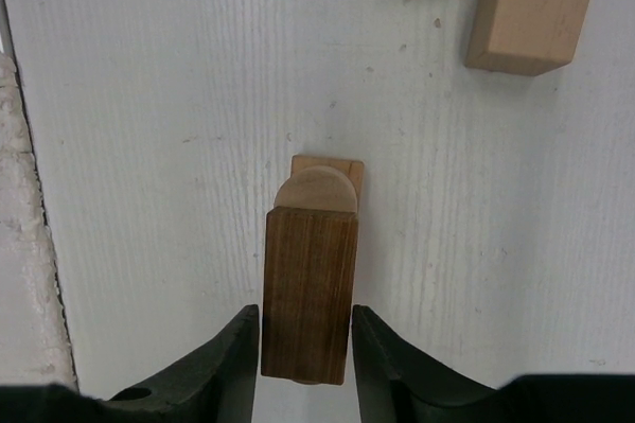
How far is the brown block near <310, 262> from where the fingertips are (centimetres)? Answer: The brown block near <310, 262> is 2.0 cm away.
